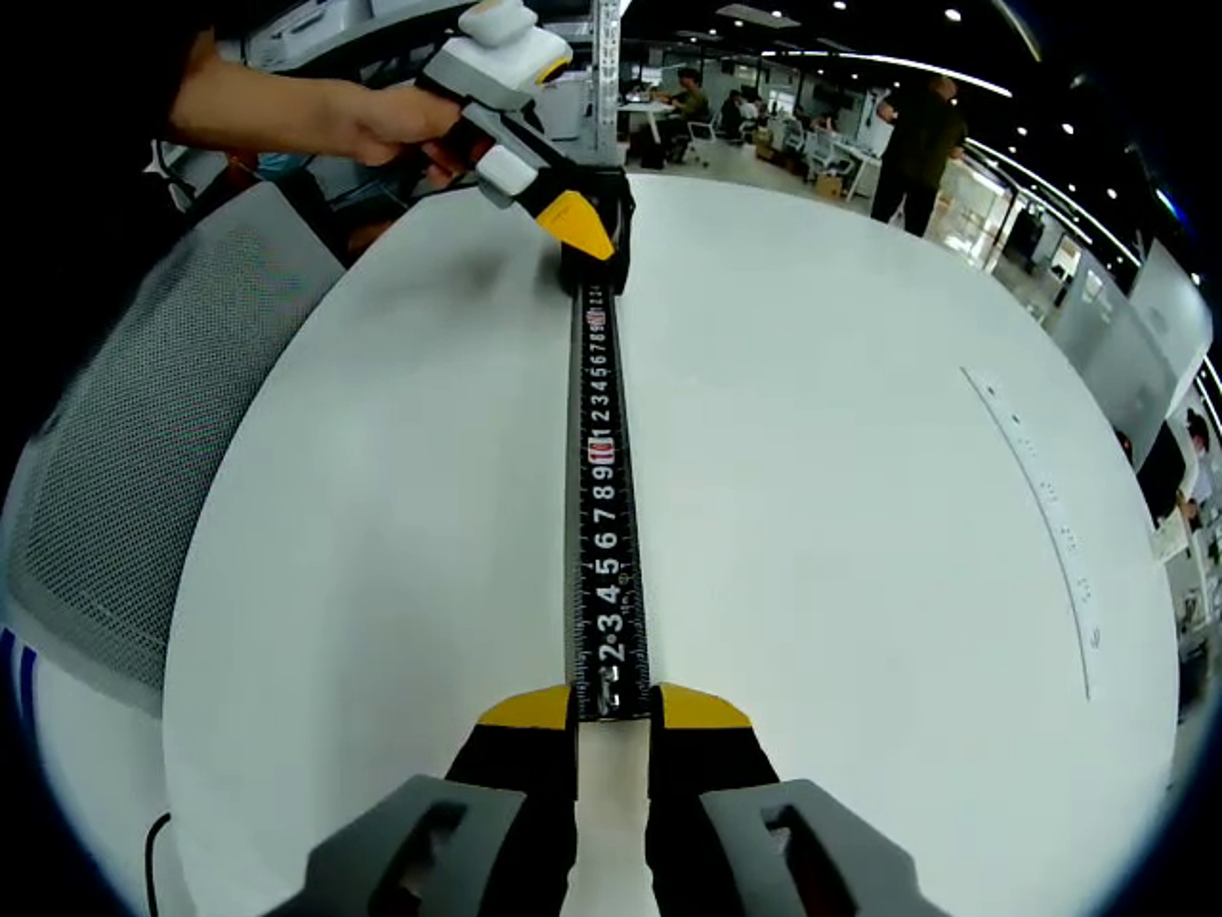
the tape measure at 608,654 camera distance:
11.3 cm
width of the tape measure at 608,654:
2.3 cm
